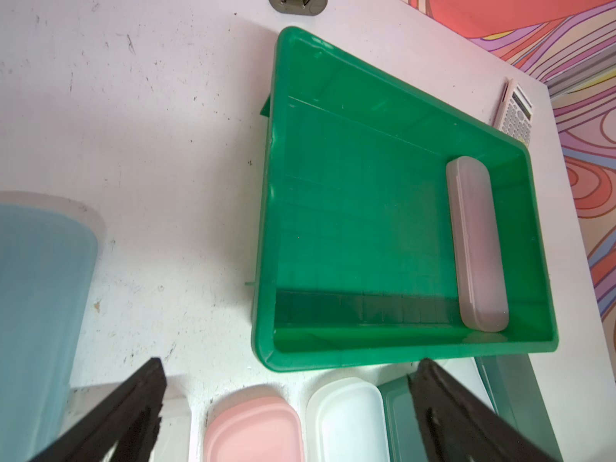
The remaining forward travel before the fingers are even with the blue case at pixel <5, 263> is 6.2 centimeters.
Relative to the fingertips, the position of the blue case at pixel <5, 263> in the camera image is higher.
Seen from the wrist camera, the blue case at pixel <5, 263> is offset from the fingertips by 16.3 centimeters to the left.
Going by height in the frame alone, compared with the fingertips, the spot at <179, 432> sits lower.
